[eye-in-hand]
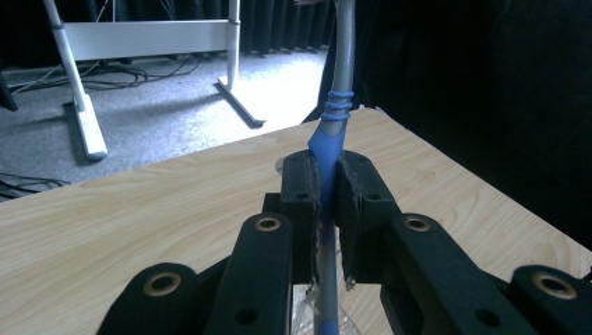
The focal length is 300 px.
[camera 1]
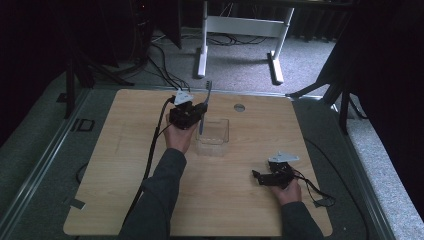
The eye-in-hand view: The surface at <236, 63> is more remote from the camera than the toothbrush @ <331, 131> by one hundred fifty-five centimetres.
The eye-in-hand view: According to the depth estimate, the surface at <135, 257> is twenty-seven centimetres from the camera.
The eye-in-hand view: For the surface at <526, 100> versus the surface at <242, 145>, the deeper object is the surface at <526, 100>.
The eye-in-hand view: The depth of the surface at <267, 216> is eight centimetres.
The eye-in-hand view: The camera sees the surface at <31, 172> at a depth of one hundred nine centimetres.
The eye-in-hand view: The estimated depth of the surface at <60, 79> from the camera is one hundred fifty-eight centimetres.
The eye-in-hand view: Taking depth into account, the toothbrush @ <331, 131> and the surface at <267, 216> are four centimetres apart.
